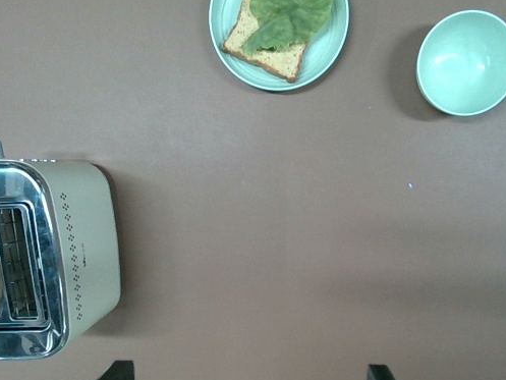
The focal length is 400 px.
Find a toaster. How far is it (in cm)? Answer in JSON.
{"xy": [43, 212], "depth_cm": 46.0}
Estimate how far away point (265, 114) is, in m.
0.60
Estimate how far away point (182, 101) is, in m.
0.60
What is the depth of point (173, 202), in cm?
63.0
